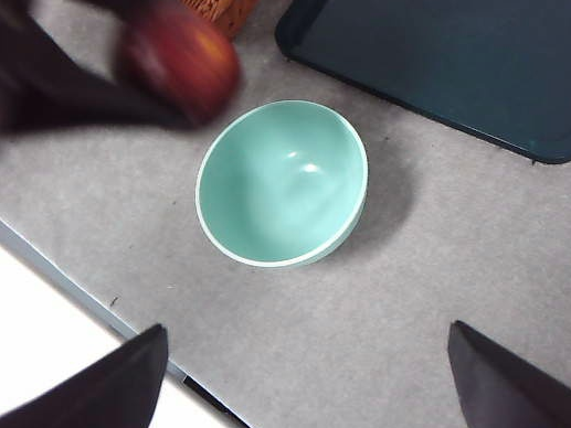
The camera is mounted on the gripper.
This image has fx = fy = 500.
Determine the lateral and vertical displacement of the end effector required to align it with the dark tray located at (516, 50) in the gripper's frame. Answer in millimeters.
Right 154mm; up 55mm
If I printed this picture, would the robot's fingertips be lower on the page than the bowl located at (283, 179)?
Yes
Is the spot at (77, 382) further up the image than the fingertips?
No
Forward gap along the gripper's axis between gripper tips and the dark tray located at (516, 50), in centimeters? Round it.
29cm
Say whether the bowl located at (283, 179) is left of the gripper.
Yes
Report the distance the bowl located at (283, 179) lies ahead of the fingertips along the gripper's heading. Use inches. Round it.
11in
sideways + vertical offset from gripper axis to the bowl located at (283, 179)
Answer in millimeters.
Left 20mm; down 39mm
